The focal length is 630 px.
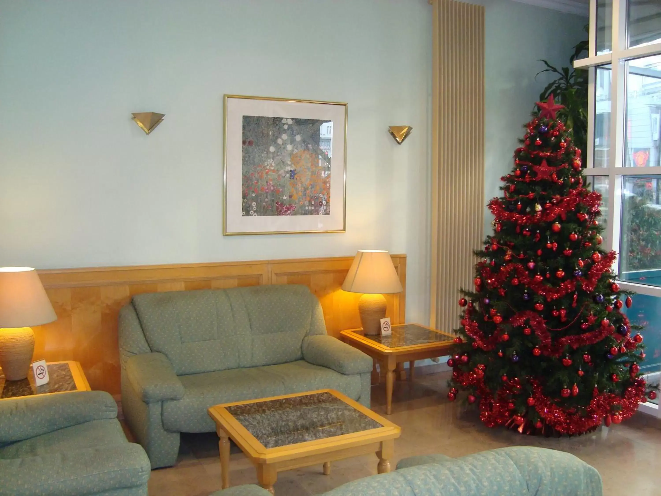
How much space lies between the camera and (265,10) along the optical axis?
4363 millimetres

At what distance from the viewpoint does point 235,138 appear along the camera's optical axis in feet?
14.2

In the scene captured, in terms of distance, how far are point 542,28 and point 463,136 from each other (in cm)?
132

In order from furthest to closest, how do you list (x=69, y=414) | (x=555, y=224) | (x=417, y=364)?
1. (x=417, y=364)
2. (x=555, y=224)
3. (x=69, y=414)

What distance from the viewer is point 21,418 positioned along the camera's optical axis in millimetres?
2814

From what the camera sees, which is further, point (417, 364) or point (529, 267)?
point (417, 364)

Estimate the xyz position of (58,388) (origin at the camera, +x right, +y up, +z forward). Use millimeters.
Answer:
(-1432, -739, 3328)

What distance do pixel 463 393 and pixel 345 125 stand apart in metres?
2.15

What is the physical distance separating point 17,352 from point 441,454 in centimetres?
239

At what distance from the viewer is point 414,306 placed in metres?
5.15

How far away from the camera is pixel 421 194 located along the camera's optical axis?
5086mm

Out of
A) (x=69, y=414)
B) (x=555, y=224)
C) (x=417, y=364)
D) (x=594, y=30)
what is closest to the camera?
(x=69, y=414)

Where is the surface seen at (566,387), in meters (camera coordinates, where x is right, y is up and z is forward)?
(1.35, -0.80, 3.61)

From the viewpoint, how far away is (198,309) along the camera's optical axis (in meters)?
4.01

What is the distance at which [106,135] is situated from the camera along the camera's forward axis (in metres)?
3.96

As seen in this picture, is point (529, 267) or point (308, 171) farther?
point (308, 171)

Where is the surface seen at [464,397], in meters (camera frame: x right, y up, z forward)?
(0.96, -1.07, 4.54)

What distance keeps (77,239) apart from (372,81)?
94.9 inches

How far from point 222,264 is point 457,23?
266cm

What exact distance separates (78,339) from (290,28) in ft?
8.32

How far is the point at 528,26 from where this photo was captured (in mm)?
5430

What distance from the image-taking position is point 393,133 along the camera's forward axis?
4887 mm

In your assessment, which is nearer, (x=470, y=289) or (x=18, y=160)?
(x=18, y=160)
